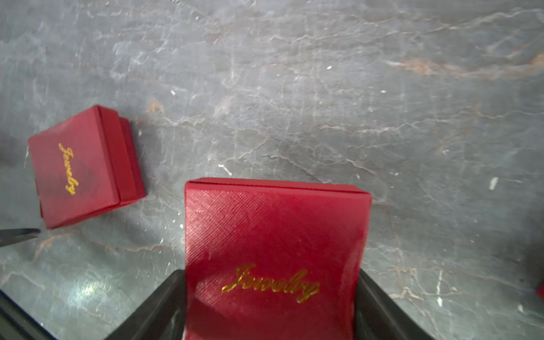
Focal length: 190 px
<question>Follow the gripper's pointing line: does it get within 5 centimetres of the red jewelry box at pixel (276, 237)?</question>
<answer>yep</answer>
